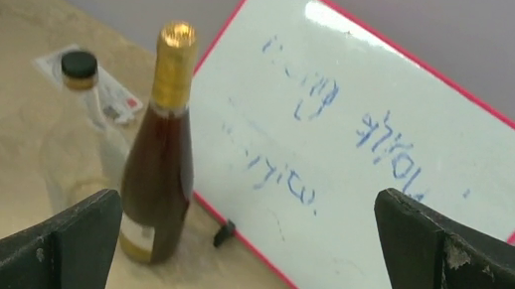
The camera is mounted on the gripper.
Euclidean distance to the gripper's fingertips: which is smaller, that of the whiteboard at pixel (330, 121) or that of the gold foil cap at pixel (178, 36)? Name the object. the gold foil cap
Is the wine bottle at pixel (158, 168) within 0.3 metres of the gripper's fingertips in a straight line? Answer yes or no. yes
